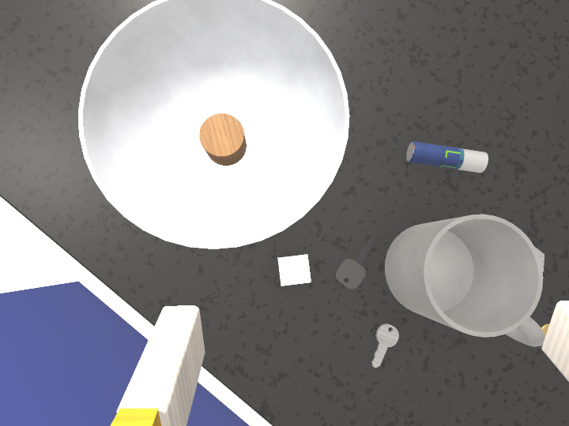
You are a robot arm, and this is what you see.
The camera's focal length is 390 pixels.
The distance of the mug @ x=469, y=276 from the cylinder @ x=223, y=139 is about 9 inches.
Looking through the camera, the key @ x=353, y=268 is about 13 inches away.
By my estimate, the mug @ x=469, y=276 is 13 inches from the camera.
The camera is separated from the block @ x=294, y=270 by 13 inches.
The block @ x=294, y=270 and the bowl @ x=199, y=80 are 7 inches apart.
